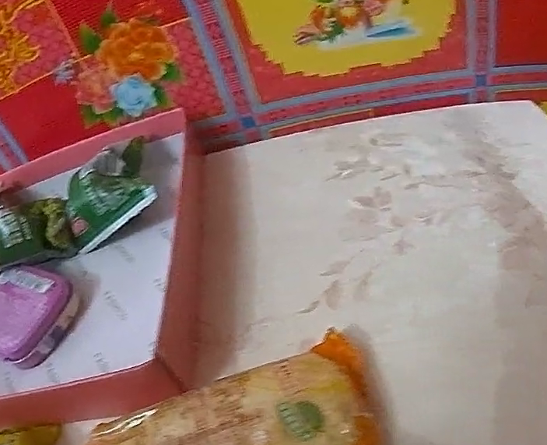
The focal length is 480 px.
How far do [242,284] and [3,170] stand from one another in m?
0.192

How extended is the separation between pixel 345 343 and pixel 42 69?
0.716 feet

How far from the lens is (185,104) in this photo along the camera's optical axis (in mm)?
271

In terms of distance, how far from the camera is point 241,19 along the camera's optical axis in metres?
0.239

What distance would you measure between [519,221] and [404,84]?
0.119 m

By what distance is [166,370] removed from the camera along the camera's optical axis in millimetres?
144

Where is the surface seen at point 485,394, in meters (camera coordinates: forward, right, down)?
(0.137, 0.070, 0.050)

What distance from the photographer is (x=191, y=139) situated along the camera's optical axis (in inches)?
9.90

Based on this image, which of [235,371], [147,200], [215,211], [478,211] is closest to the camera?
[235,371]

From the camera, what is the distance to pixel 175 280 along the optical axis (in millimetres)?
173

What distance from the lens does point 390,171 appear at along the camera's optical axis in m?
0.229

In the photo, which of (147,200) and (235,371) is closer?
(235,371)

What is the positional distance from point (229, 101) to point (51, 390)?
0.188 metres

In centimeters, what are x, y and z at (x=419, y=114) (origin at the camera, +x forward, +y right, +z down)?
(26.7, 8.5, -6.6)

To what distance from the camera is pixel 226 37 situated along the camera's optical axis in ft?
0.808

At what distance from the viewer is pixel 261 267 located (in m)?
0.204

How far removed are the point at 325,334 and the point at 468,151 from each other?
0.432ft

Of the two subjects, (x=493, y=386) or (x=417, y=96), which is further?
(x=417, y=96)

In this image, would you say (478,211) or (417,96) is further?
(417,96)

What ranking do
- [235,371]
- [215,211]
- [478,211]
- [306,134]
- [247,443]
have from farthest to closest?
1. [306,134]
2. [215,211]
3. [478,211]
4. [235,371]
5. [247,443]

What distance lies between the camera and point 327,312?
0.581 ft

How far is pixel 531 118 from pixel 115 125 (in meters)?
0.238

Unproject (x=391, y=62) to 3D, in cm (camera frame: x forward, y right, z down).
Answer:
(26.0, 6.8, -9.4)
